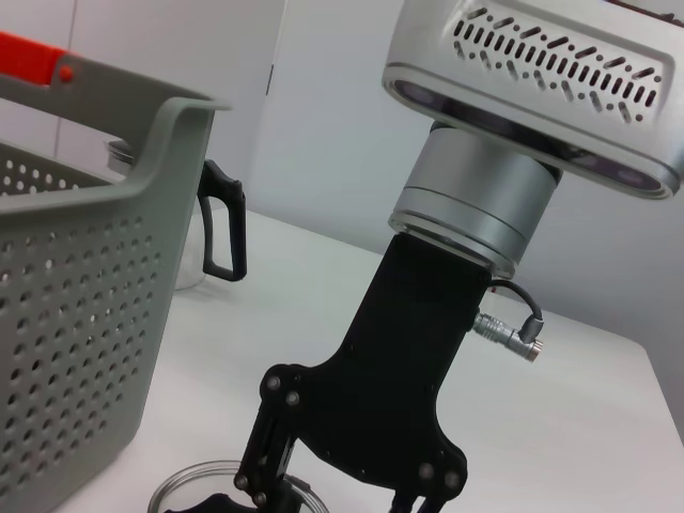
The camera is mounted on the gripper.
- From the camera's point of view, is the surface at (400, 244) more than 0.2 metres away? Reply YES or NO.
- YES
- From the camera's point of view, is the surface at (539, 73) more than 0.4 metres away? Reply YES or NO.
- NO
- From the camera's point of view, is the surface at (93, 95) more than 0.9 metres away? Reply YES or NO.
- NO
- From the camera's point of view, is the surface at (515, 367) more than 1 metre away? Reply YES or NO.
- NO
